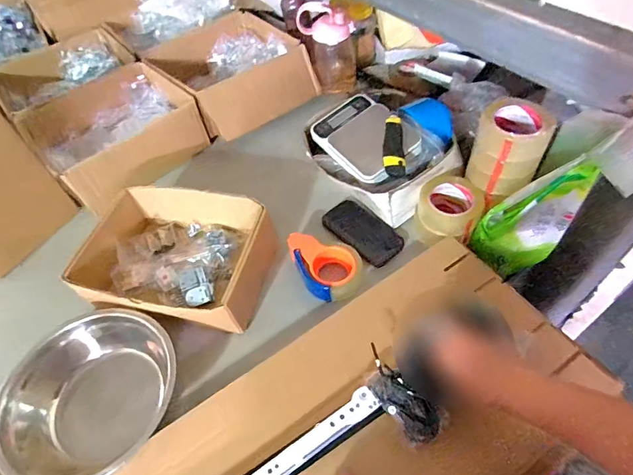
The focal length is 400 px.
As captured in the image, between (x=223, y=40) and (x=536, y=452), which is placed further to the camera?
(x=223, y=40)

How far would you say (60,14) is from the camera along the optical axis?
116.5 cm

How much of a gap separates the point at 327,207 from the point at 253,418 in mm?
427

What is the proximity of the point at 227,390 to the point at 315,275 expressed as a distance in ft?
0.76

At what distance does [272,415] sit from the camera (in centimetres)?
58.9

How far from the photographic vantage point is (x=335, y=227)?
824 mm

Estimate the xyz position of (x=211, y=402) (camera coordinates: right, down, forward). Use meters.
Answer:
(-0.151, 0.241, 0.581)

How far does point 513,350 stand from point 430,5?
0.60 m

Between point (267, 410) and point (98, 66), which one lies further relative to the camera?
point (98, 66)

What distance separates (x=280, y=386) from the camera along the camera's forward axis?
605mm

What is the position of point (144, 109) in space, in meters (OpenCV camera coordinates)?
(-0.426, -0.317, 1.028)

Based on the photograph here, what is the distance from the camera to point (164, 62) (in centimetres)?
115.2

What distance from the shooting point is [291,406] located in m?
0.59

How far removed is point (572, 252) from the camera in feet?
2.97

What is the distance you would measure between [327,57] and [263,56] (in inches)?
7.63

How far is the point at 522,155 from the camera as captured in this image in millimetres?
652

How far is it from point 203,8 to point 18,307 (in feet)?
2.92

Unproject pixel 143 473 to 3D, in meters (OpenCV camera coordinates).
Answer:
(-0.228, 0.312, 0.527)

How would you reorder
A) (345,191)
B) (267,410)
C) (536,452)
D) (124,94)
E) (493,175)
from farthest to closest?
(124,94), (345,191), (493,175), (267,410), (536,452)

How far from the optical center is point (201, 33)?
114.6 centimetres

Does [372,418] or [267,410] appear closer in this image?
[372,418]

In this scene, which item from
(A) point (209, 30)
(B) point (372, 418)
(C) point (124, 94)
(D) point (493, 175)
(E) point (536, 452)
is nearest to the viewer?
(E) point (536, 452)

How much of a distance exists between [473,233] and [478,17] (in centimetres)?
35.8
